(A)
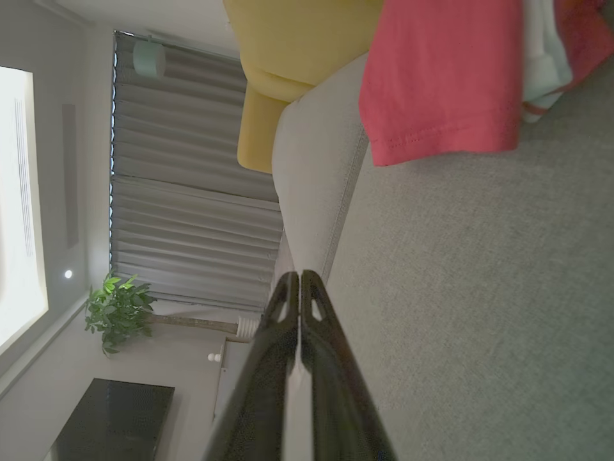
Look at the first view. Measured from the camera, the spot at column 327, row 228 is 629 millimetres away.
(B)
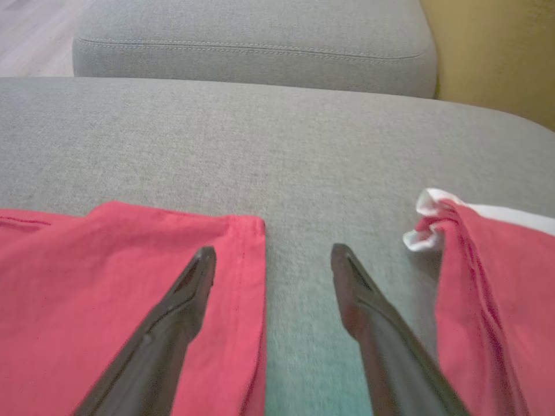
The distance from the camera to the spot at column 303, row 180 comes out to 197 millimetres.
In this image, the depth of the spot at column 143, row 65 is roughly 404 millimetres.
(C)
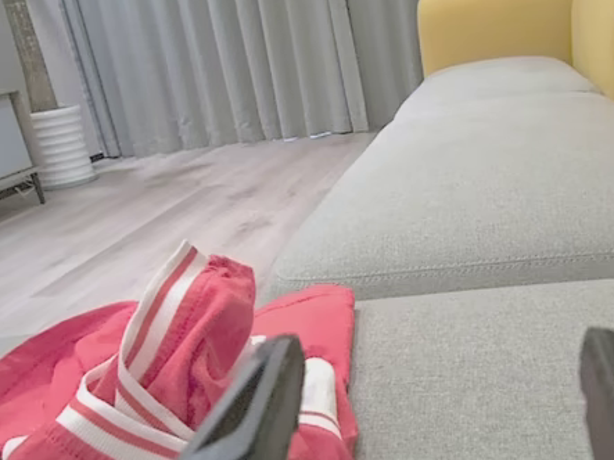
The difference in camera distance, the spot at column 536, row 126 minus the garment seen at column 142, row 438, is 901 millimetres.
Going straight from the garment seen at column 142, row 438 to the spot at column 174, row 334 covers 43 millimetres.
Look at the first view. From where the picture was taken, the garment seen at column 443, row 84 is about 172 millimetres away.
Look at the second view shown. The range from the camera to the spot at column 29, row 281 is 129 millimetres.
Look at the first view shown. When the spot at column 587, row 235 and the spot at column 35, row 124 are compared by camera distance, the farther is the spot at column 35, row 124.
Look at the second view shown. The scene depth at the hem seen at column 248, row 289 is 140 millimetres.
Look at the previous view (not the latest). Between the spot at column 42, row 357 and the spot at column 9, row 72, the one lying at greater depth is the spot at column 9, row 72.
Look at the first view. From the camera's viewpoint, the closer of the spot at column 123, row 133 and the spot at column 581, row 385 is the spot at column 581, row 385.
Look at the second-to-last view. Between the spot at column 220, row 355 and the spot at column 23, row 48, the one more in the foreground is the spot at column 220, row 355.
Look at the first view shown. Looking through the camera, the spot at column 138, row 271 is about 3962 millimetres away.
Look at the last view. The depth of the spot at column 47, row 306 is 1891 millimetres.
